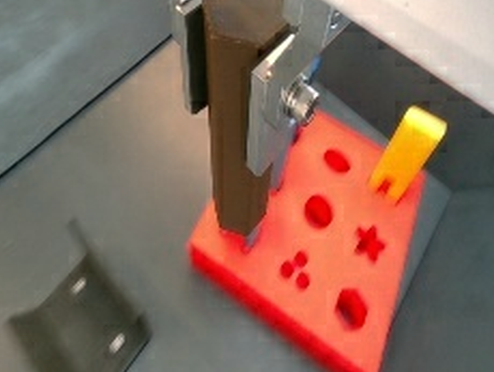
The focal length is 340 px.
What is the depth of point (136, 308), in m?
0.41
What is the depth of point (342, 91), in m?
0.55
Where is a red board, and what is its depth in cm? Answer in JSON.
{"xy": [325, 265], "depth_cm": 39.4}
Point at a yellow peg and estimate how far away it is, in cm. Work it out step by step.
Pixel: (419, 132)
Edges: (387, 190), (430, 115)
Span in the image = sqrt((430 - 387)^2 + (190 - 115)^2) = 86 px
Actual span ≈ 9.7 cm
Depth = focal length * actual span / span in the image = 340 * 9.7 / 86 = 38.3 cm
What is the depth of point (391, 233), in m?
0.41
